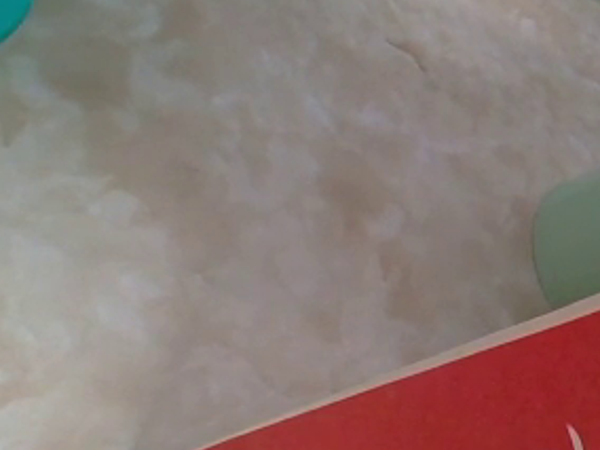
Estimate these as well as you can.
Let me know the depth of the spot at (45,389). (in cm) 31.8 cm
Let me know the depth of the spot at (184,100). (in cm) 38.5 cm
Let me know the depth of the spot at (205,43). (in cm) 40.1 cm
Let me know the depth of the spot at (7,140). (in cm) 34.2 cm
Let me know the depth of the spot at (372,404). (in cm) 17.6 cm
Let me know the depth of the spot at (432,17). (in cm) 47.7 cm
